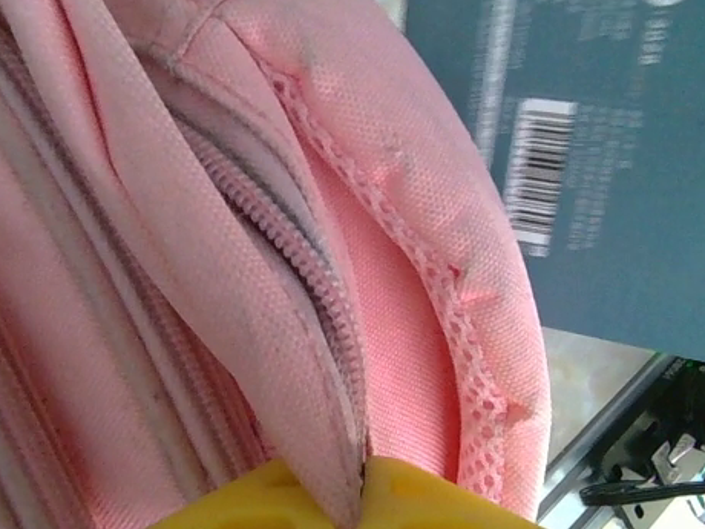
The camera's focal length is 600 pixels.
the spot at 633,299 to the spot at 22,344 straight line (cm): 11.4
depth reading for the spot at 508,246 (cm): 9.6
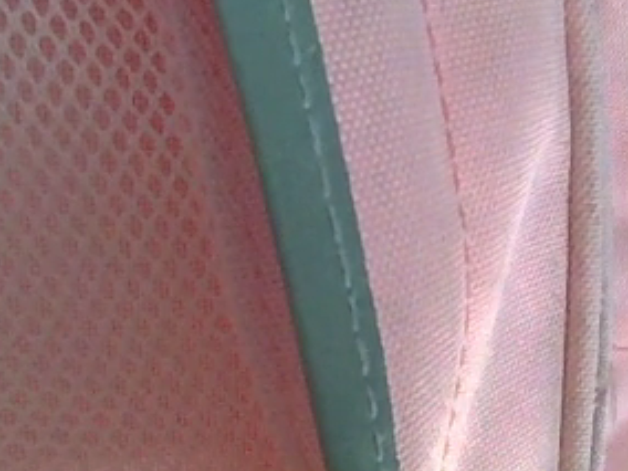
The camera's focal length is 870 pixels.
the spot at 317,246 to the spot at 65,273 straight line (cm): 3.5
depth reading for the spot at 215,335 (cm): 10.2
